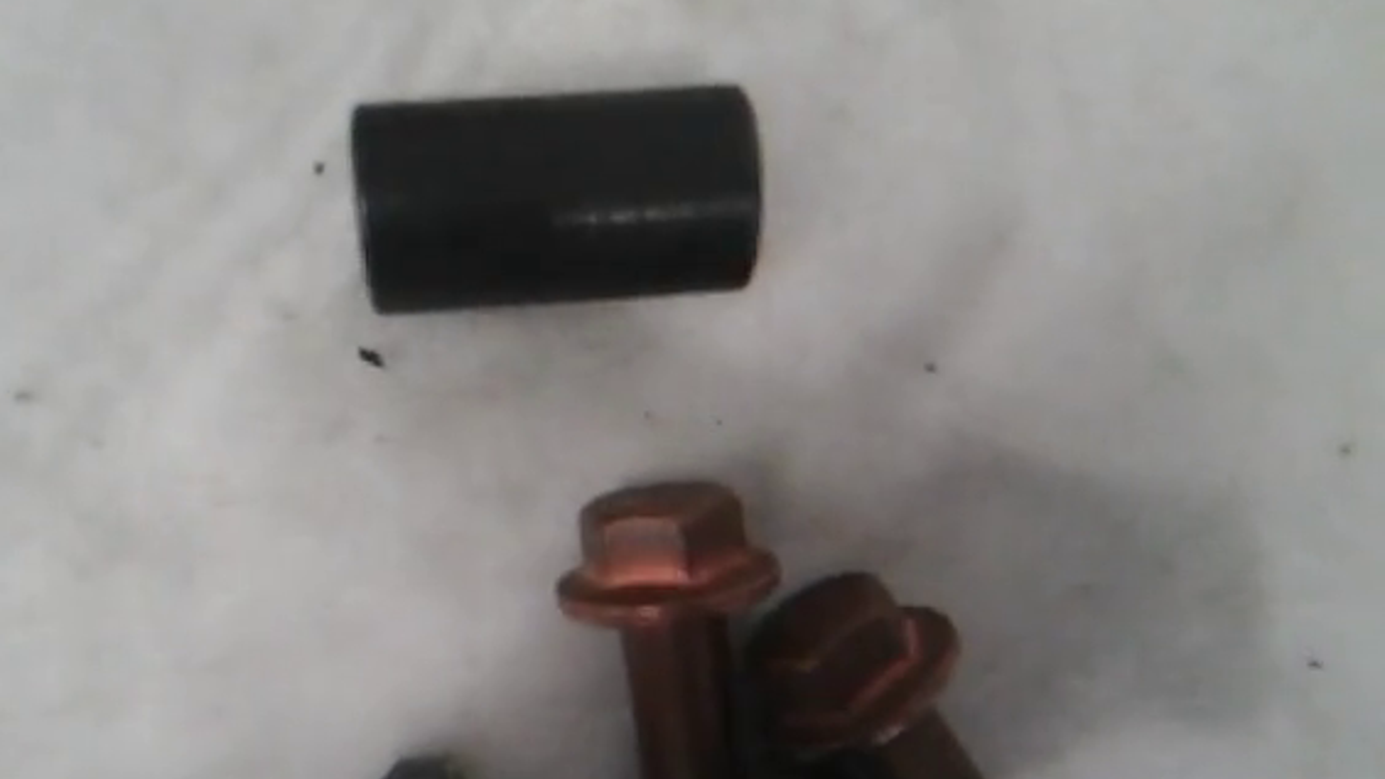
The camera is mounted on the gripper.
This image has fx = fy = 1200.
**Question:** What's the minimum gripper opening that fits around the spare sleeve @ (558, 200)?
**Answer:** 1.7 cm

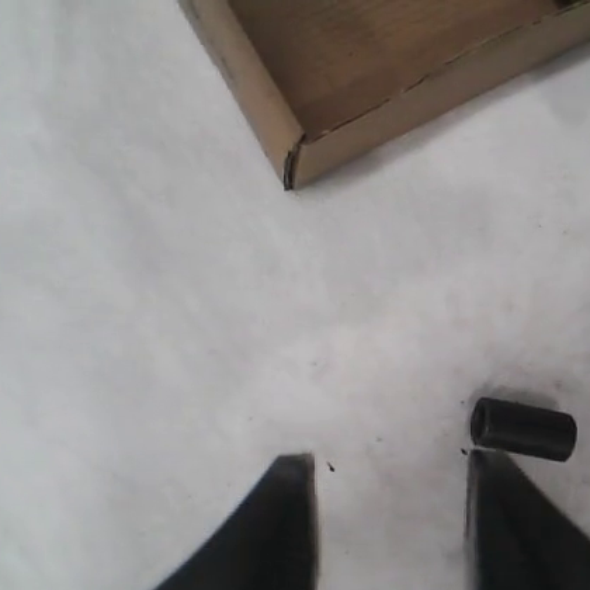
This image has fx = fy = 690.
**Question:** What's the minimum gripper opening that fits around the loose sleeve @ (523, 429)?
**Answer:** 1.8 cm

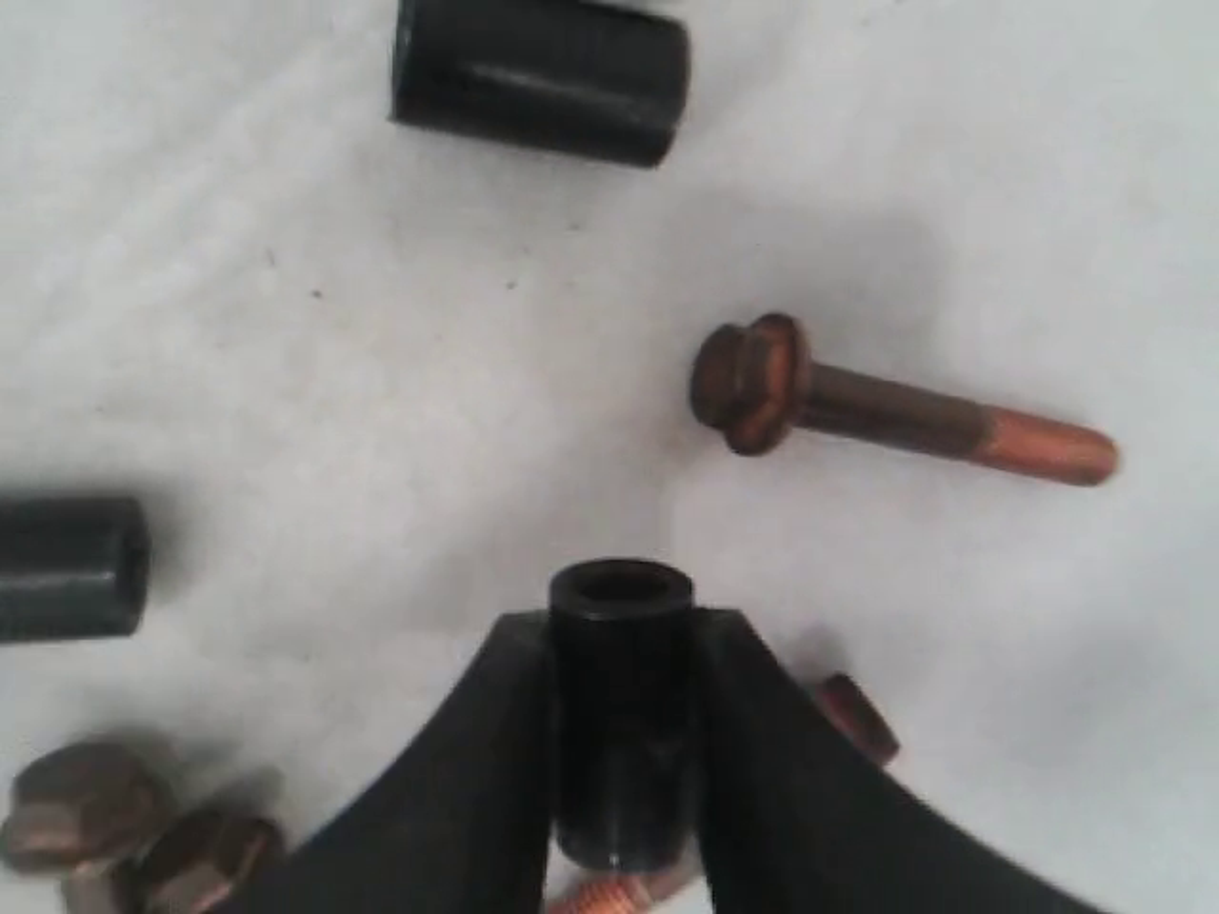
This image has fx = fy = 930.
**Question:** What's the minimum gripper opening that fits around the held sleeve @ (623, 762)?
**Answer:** 1.5 cm

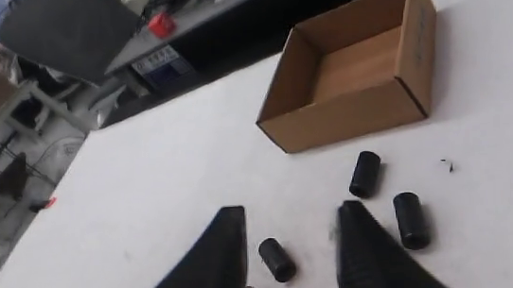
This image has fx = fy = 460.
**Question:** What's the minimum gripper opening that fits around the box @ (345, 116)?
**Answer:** 15.7 cm

